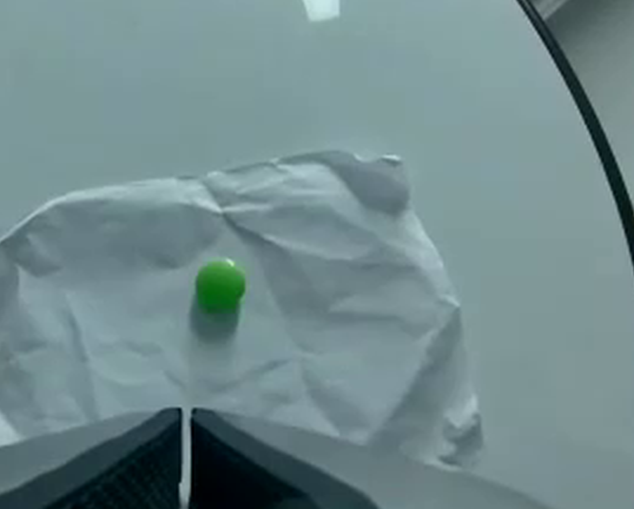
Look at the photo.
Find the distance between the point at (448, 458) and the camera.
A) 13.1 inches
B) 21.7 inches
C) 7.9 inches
C
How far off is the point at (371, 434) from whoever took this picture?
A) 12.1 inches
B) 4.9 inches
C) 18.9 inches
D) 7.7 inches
D
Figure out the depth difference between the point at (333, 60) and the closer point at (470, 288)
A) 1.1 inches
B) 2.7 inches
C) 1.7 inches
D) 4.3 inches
C
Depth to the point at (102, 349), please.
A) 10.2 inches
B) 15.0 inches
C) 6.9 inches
C
